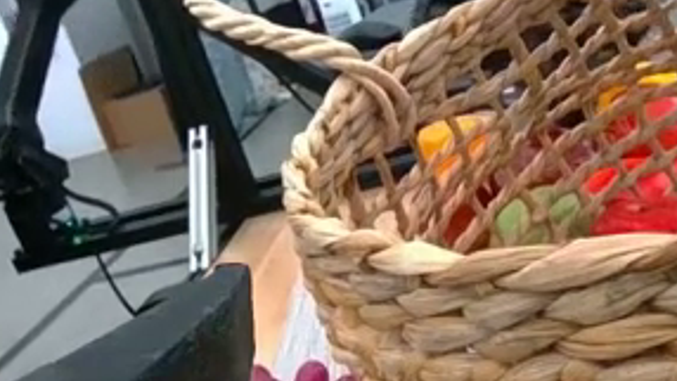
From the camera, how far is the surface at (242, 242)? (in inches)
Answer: I'd say 30.0 inches.
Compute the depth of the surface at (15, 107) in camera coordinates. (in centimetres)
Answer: Roughly 86.2 centimetres from the viewpoint.
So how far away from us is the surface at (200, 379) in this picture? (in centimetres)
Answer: Depth: 8.8 centimetres.
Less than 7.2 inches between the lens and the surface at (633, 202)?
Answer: nope
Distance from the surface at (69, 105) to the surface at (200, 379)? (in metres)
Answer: Looks like 5.329 metres.
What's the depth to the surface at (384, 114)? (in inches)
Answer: I'd say 11.7 inches.
